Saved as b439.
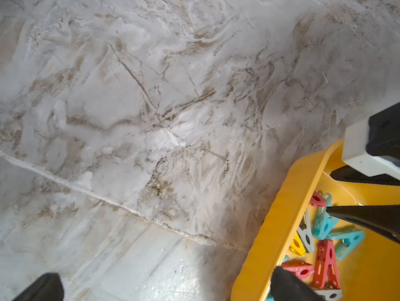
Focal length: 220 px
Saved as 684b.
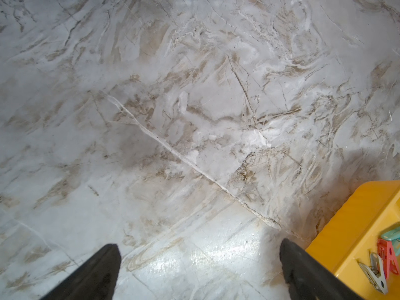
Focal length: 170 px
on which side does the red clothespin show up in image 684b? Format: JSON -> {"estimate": "right"}
